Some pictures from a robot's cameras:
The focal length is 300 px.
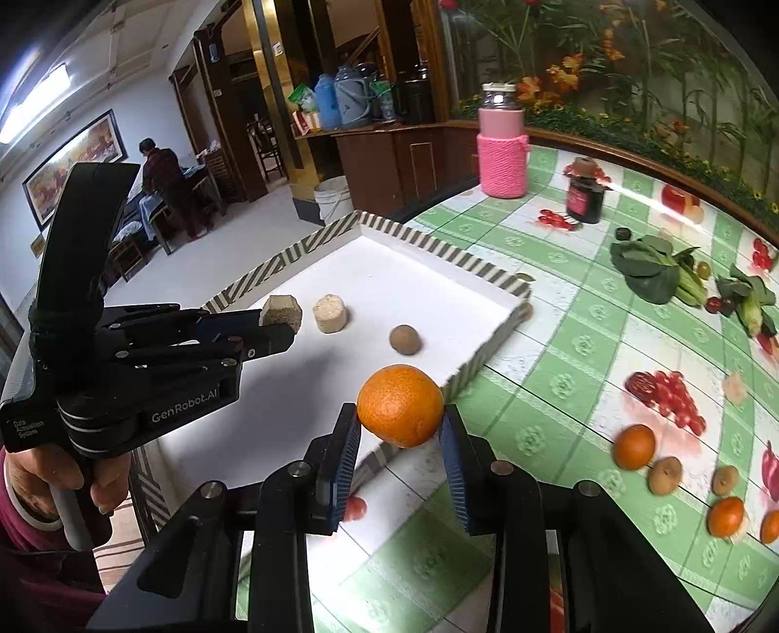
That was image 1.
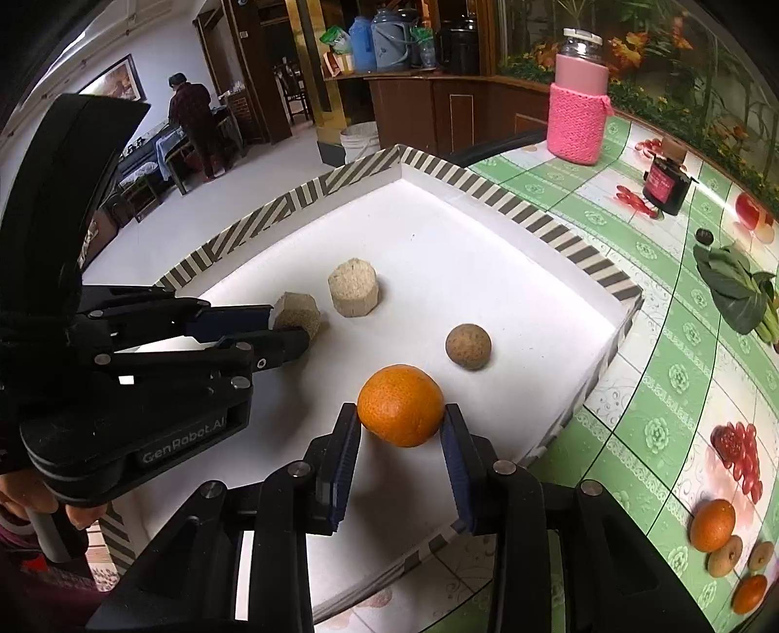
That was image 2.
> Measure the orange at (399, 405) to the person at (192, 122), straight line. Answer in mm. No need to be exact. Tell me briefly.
Best guess: 3483 mm.
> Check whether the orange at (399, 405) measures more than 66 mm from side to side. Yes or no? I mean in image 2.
No.
